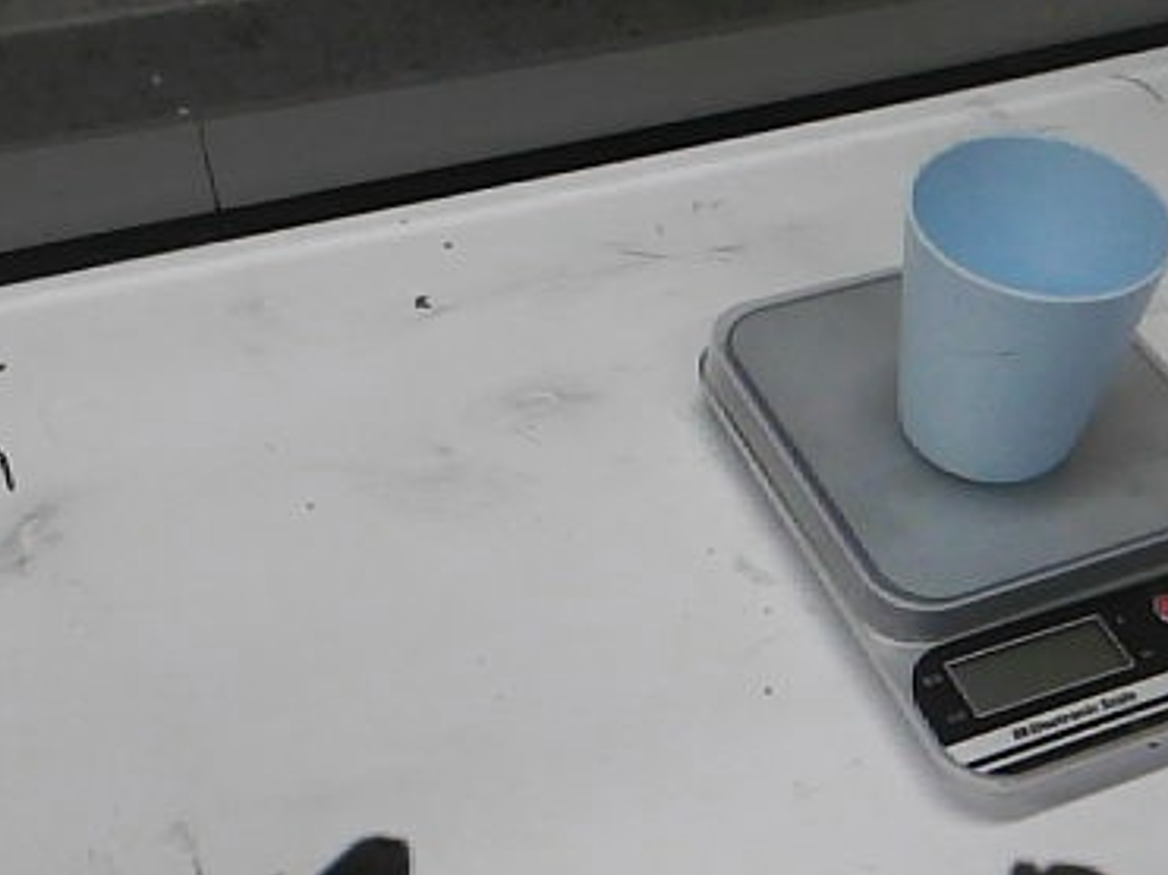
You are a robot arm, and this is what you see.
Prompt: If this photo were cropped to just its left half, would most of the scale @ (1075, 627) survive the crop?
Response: no

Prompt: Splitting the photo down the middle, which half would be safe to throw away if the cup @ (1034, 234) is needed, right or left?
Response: left

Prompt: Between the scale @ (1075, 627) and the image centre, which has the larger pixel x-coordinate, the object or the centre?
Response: the object

